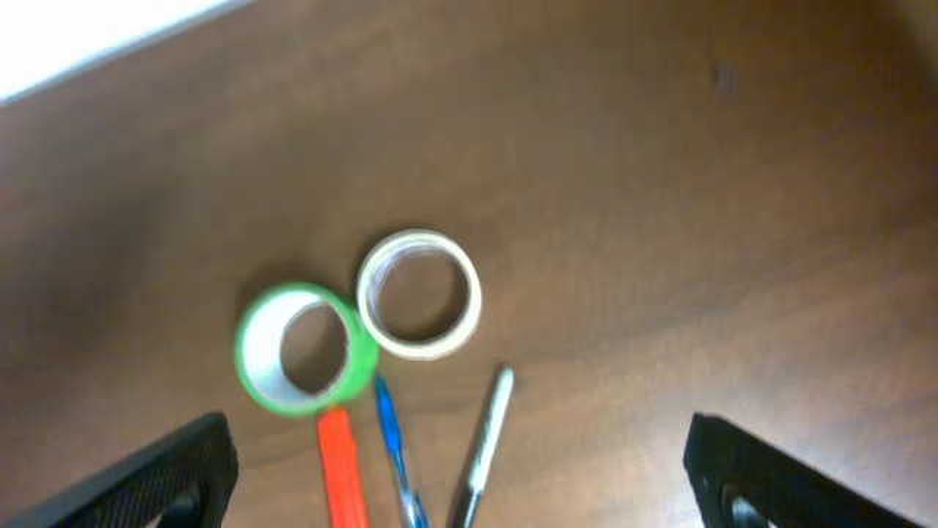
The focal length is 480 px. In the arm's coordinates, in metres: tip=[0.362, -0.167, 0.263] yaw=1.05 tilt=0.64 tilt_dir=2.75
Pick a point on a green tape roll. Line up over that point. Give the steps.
Green tape roll: pixel (295, 298)
Spot straight below the gripper: (500, 382)
Gap right in the picture ≈ -0.152 m
Gap up in the picture ≈ 0.059 m
Picture right, in the arm's axes = (cos(yaw), sin(yaw)) = (cos(1.05), sin(1.05)) = (0.498, 0.867)
Picture up, in the arm's axes = (-sin(yaw), cos(yaw)) = (-0.867, 0.498)
Move = gap right * picture right + gap up * picture up = -0.152 * (0.498, 0.867) + 0.059 * (-0.867, 0.498) = (-0.127, -0.102) m
Goal = tip + move = (0.362, -0.167) + (-0.127, -0.102) = (0.235, -0.269) m
Distance to move = sqrt((-0.127)^2 + (-0.102)^2) = 0.163 m
Lined up to begin with (within 0.02 m)? 0.163 >= 0.02, so no
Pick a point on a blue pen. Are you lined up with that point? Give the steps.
Blue pen: pixel (412, 506)
Spot straight below the gripper: (500, 382)
Gap right in the picture ≈ -0.065 m
Gap up in the picture ≈ -0.089 m
Picture right, in the arm's axes = (cos(yaw), sin(yaw)) = (cos(1.05), sin(1.05)) = (0.498, 0.867)
Picture up, in the arm's axes = (-sin(yaw), cos(yaw)) = (-0.867, 0.498)
Move = gap right * picture right + gap up * picture up = -0.065 * (0.498, 0.867) + (-0.089) * (-0.867, 0.498) = (0.045, -0.101) m
Goal = tip + move = (0.362, -0.167) + (0.045, -0.101) = (0.407, -0.268) m
Distance to move = sqrt(0.045^2 + (-0.101)^2) = 0.111 m
Lined up (within 0.02 m)? 0.111 >= 0.02, so no
